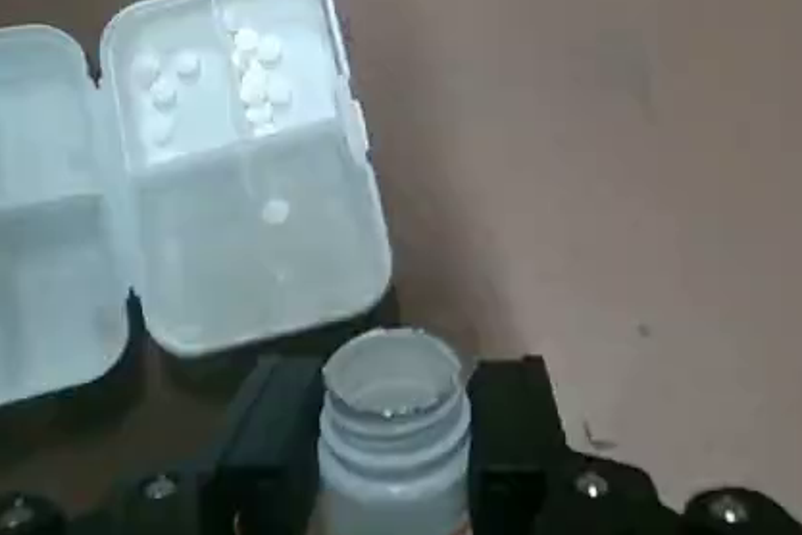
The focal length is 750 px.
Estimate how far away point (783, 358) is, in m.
0.242
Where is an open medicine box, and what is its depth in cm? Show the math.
Location: (241, 270)
Endpoints: (53, 27), (116, 360)
Apparent span = sqrt((116 - 53)**2 + (360 - 27)**2) = 339 px
Actual span ~ 10.3 cm
Depth = focal length * actual span / apparent span = 750 * 10.3 / 339 = 22.8 cm
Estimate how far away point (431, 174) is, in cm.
24.5
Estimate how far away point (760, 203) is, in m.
0.251
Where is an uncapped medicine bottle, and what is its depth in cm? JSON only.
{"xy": [393, 408], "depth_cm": 12.0}
